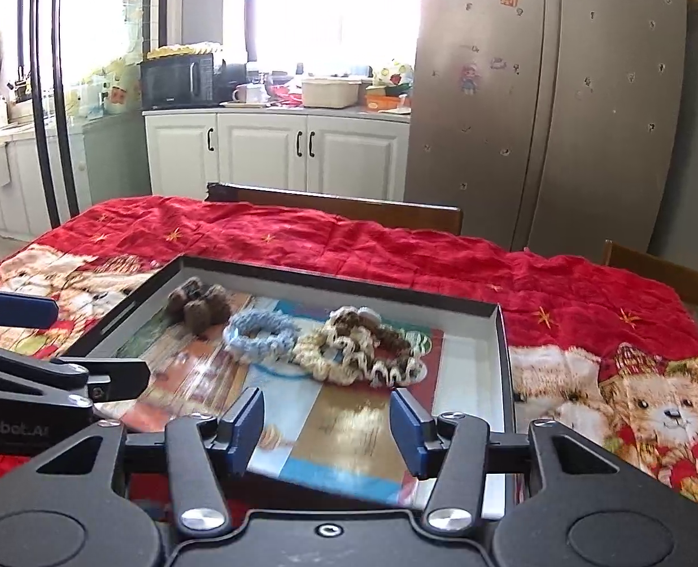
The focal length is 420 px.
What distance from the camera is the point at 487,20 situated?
3.443 ft

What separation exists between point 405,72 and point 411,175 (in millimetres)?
676

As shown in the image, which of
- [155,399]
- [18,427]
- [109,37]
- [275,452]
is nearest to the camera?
[18,427]

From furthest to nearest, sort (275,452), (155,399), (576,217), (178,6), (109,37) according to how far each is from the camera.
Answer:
(178,6), (109,37), (576,217), (155,399), (275,452)

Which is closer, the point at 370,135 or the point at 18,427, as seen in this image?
the point at 18,427

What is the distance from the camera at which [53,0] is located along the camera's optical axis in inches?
45.07

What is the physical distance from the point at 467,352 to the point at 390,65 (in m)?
1.72

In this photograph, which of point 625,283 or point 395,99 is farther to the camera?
point 395,99

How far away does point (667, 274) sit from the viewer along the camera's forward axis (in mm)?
575

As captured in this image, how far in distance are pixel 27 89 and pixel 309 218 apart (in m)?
3.46

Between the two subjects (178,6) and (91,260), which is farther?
(178,6)

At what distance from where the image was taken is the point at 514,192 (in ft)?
4.20

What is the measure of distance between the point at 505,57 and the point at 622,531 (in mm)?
1348

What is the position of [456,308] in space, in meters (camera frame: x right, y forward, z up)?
(0.097, 0.370, -0.022)

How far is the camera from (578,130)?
1128 mm

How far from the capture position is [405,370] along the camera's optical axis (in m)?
0.31

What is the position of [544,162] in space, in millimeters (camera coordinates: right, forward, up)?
(627, 1209, 389)

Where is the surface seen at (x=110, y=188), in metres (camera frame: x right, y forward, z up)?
(-1.286, 1.983, 0.524)

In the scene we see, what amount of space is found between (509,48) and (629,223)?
2.299 ft

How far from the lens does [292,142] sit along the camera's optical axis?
1.76m

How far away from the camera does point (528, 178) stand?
1246 mm

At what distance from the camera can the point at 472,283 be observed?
474 millimetres

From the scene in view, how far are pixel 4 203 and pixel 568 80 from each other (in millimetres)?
3298
